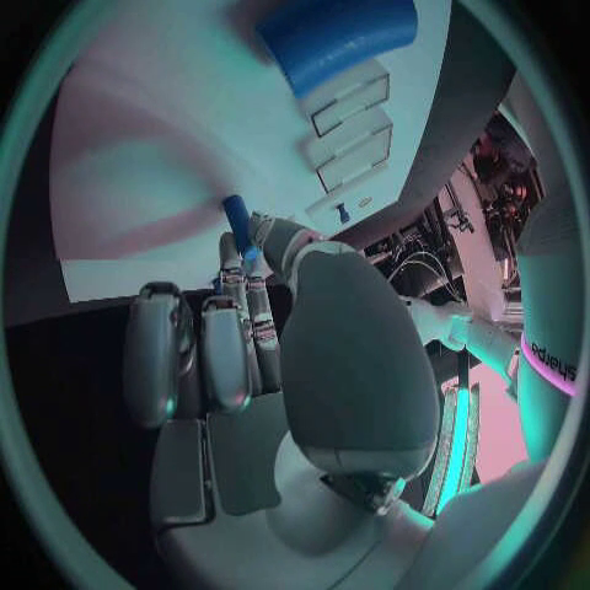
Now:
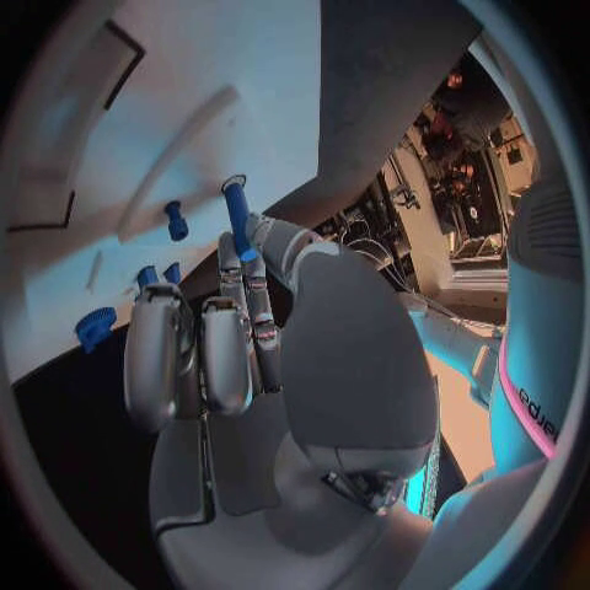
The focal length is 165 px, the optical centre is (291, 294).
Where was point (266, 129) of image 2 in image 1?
[387, 178]
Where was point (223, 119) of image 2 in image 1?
[377, 174]
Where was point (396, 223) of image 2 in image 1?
[449, 242]
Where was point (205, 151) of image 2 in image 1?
[366, 185]
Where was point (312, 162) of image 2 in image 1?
[397, 194]
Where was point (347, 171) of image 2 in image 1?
[413, 198]
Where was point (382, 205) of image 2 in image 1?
[438, 226]
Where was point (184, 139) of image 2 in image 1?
[364, 179]
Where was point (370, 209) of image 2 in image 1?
[427, 229]
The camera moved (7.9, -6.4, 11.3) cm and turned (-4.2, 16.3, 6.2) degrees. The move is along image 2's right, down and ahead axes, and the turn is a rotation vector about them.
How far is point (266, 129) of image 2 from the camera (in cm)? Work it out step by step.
Match in image 1: (387, 178)
Lens distortion: too large to triangulate
Estimated depth ≈ 9.1 cm
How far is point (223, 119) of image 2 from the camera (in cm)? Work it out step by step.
Match in image 1: (377, 174)
Lens distortion: too large to triangulate
Estimated depth ≈ 6.6 cm
